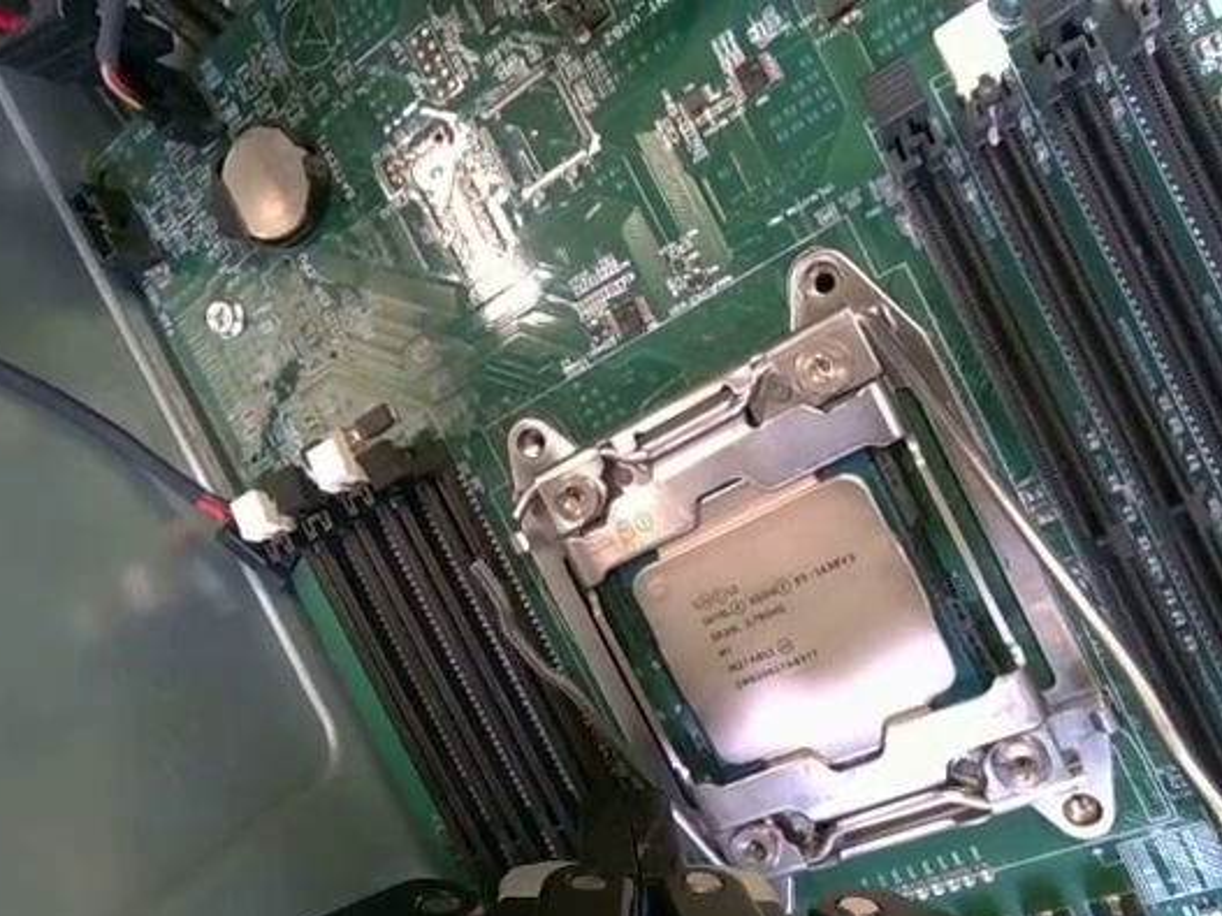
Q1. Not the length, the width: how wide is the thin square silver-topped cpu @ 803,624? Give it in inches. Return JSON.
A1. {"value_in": 1.7}

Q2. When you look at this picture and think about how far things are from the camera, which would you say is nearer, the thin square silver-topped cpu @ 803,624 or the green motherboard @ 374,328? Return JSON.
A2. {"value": "thin square silver-topped cpu"}

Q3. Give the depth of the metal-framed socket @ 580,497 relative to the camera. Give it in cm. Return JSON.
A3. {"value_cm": 15.9}

